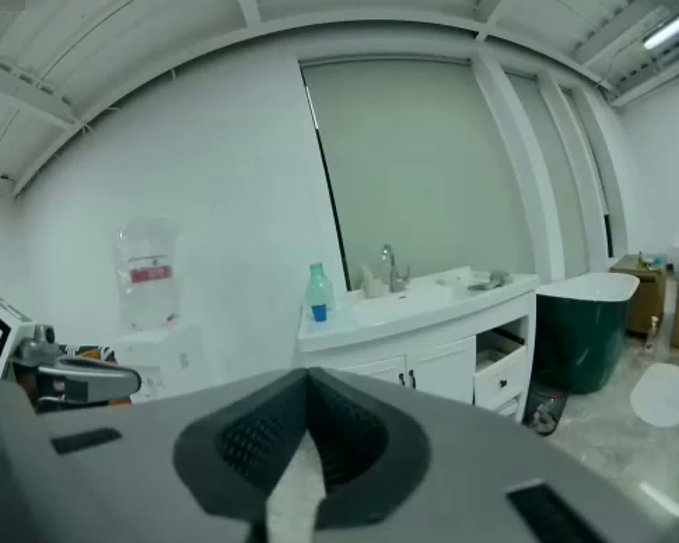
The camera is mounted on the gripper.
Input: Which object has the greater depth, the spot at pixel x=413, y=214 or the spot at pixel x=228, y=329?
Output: The spot at pixel x=413, y=214.
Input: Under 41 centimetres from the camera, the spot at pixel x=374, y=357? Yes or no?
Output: No.
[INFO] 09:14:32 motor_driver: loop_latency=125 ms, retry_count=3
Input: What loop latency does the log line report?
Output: 125 ms
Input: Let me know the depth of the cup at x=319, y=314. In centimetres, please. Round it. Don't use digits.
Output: Eighty-six centimetres.
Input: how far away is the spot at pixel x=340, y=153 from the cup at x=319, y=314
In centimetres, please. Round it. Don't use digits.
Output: One hundred three centimetres.
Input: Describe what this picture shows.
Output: A wide-angle view past a grey gripper shows a white vanity with a sink and tap, a green bottle on its top, and a dark green bathtub to the right.
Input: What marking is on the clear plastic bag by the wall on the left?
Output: A red band
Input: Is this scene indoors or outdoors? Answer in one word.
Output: Indoors
